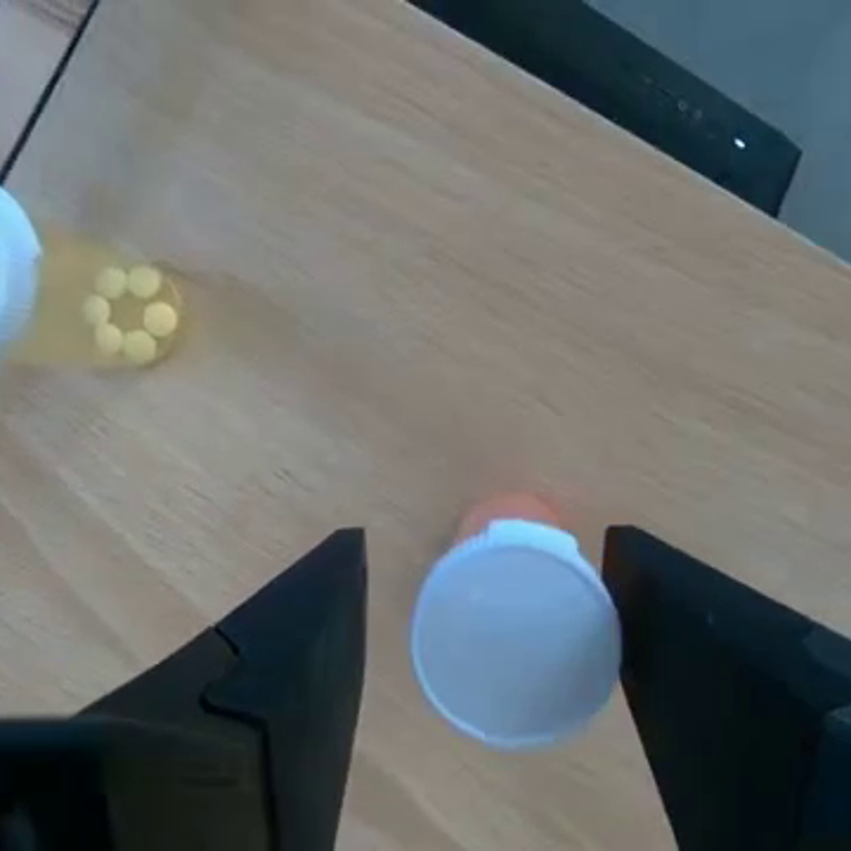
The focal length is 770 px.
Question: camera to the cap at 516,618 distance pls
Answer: Depth: 9.2 cm.

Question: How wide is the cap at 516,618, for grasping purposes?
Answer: That'd be about 2.5 cm.

